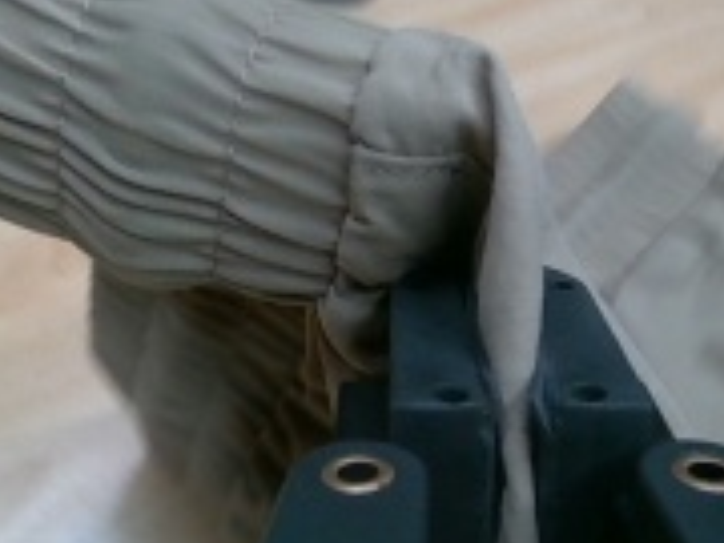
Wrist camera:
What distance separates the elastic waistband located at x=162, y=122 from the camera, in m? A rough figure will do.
0.10 metres
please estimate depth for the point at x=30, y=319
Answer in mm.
248 millimetres
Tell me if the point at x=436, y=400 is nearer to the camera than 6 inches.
Yes
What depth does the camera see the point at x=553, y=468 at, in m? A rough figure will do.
0.08 metres
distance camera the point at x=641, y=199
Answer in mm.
305 millimetres
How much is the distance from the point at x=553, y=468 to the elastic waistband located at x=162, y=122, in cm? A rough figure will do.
6 centimetres
